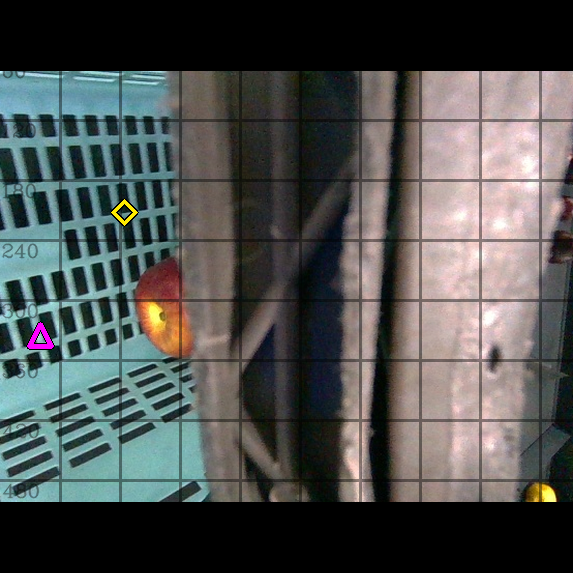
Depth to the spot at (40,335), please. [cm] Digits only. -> 28.6
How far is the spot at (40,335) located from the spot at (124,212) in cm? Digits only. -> 10.5
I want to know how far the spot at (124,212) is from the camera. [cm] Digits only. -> 30.7
